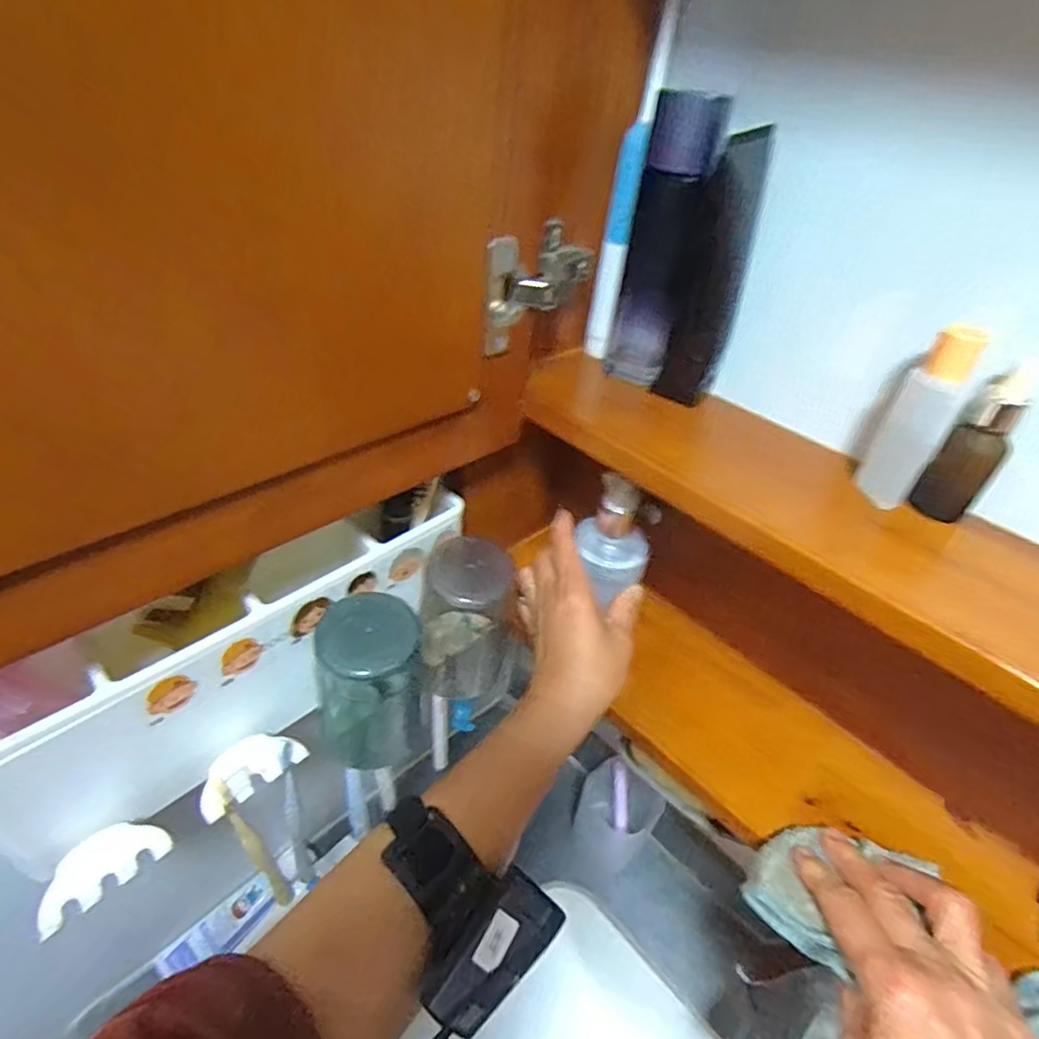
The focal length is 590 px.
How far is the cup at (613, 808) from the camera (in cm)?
61.2
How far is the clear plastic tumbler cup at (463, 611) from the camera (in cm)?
43.1
